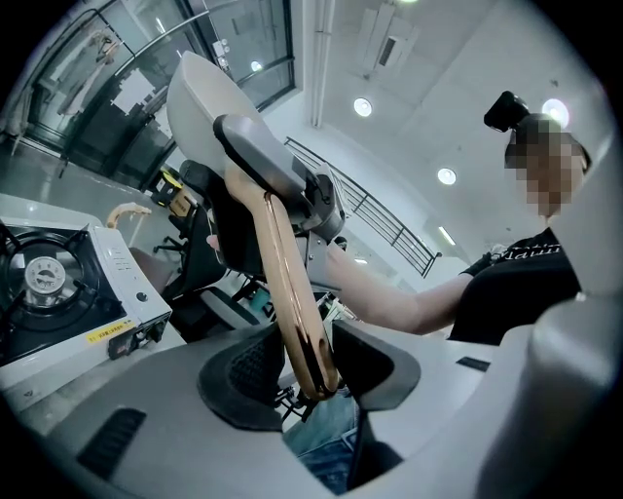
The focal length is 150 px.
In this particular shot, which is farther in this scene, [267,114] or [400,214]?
[400,214]

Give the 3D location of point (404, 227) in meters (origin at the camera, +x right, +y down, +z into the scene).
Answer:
(2.921, -0.669, 3.981)

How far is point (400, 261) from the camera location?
4.061 m

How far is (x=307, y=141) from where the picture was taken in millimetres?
3953

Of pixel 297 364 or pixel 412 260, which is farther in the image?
pixel 412 260

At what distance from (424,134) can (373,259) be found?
412.9cm

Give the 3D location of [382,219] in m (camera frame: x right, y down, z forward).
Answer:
(2.182, -0.881, 4.036)

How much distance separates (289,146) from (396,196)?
11.903 feet

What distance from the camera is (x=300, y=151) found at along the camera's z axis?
3.879 m

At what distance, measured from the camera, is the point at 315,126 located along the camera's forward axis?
4.044 meters

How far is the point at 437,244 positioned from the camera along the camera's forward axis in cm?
407.0

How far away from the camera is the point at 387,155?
12.910 feet

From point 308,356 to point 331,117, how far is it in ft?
18.950

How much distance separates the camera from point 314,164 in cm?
389.1

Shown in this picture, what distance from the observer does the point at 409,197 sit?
4.078m

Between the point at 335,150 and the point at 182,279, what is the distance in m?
4.958

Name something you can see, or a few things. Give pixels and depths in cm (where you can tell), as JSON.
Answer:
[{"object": "pan", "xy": [200, 98]}, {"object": "handle", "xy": [291, 302], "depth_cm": 11.1}]

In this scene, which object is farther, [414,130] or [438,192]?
[438,192]
